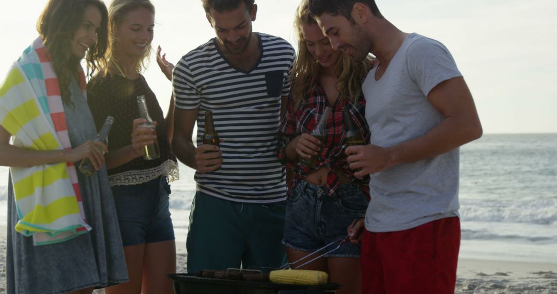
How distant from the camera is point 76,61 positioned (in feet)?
11.2

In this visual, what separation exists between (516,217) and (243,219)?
37.0ft

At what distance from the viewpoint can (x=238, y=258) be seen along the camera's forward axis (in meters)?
3.86

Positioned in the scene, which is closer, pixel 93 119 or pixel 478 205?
pixel 93 119

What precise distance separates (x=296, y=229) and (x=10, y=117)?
5.01ft

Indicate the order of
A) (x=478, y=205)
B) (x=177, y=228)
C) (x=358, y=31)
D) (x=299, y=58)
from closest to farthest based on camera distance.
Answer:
(x=358, y=31) < (x=299, y=58) < (x=177, y=228) < (x=478, y=205)

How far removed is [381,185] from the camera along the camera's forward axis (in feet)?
10.1

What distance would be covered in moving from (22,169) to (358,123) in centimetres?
167

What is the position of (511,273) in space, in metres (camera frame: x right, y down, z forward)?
(2.89, 1.56, 8.11)

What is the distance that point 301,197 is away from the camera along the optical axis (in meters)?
3.46

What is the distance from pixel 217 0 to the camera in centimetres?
364

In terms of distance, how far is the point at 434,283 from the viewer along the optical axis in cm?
283

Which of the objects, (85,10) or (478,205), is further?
(478,205)

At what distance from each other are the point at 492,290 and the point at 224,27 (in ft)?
16.2

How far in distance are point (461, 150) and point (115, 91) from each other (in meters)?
28.9

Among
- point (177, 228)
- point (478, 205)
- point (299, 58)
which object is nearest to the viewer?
point (299, 58)

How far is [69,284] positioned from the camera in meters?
3.20

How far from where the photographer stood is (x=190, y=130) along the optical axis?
13.0ft

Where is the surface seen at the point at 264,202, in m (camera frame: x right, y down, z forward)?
(-0.08, 0.33, 3.87)

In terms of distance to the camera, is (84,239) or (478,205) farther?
(478,205)

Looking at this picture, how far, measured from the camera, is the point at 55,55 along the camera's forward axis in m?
3.26

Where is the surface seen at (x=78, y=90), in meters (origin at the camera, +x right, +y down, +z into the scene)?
(-1.06, -0.30, 3.46)

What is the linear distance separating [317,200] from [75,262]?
1.25m
